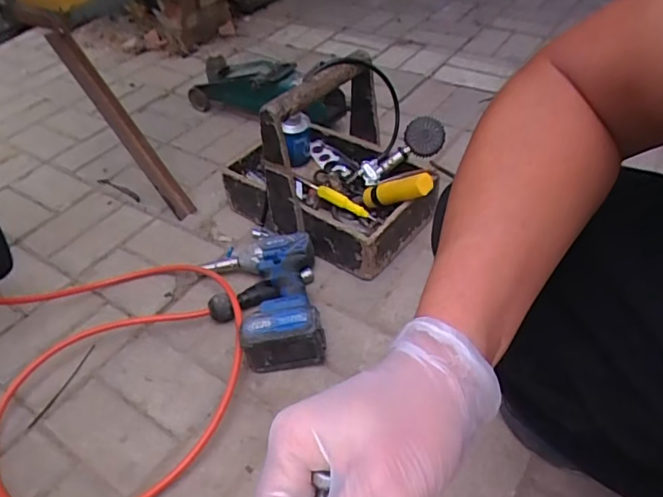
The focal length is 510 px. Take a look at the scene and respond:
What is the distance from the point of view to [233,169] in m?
0.920

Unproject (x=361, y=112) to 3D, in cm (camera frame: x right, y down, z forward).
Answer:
(5.2, -23.3, 87.7)

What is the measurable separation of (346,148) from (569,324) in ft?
2.107

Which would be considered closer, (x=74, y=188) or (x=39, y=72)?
(x=74, y=188)

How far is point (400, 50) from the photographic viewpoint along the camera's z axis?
1.337 meters

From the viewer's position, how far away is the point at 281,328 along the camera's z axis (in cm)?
70.0

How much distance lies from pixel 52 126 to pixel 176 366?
842mm

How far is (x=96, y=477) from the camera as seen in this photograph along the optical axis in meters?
0.650

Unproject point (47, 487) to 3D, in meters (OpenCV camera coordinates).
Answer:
(-0.356, 0.299, 0.641)

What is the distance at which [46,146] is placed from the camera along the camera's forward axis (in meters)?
1.203

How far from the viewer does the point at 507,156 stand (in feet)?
0.955

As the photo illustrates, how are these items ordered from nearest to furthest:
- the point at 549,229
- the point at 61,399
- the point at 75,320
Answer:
the point at 549,229
the point at 61,399
the point at 75,320

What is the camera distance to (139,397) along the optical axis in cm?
72.9

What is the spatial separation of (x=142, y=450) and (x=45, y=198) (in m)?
0.636

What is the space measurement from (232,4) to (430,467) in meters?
1.514

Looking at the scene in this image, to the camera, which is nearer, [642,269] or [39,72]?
[642,269]

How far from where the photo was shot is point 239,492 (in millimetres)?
626

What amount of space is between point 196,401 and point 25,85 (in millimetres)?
1168

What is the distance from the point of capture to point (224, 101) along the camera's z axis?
1.223 meters

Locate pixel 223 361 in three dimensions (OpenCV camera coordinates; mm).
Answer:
(-160, 167, 754)

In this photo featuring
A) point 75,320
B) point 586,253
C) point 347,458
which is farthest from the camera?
point 75,320

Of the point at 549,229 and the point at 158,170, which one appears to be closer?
the point at 549,229

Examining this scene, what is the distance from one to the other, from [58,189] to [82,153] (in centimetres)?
12.4
